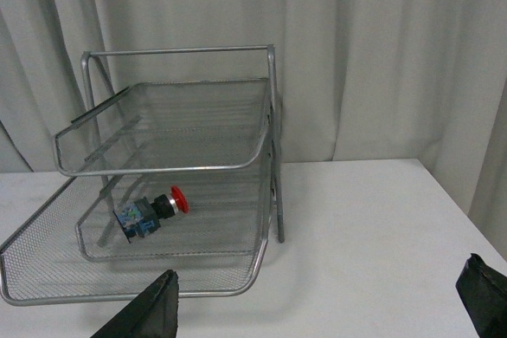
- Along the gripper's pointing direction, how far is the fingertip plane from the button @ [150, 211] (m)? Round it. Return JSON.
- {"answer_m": 0.26}
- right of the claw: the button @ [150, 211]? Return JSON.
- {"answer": false}
